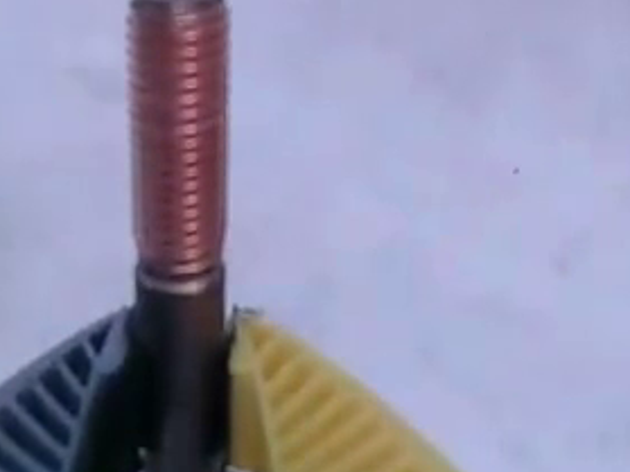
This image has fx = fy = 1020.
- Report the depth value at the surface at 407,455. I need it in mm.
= 107
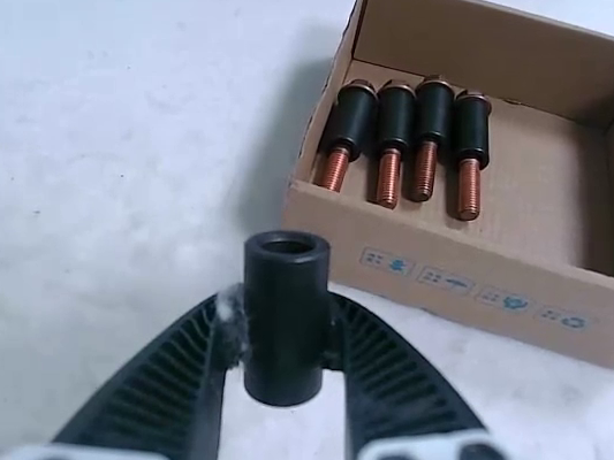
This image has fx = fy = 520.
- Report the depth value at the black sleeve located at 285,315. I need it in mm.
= 116
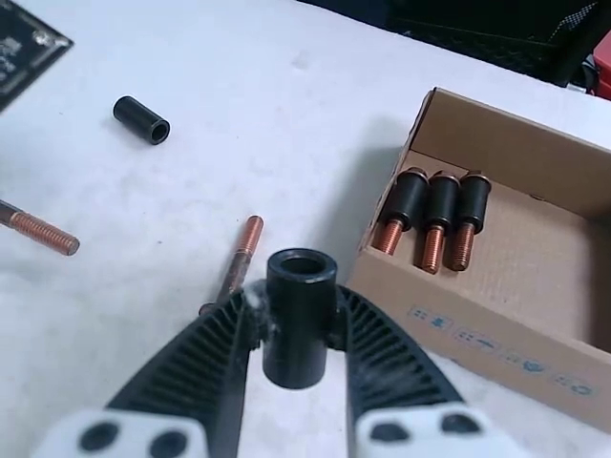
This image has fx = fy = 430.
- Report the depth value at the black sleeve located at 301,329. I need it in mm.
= 121
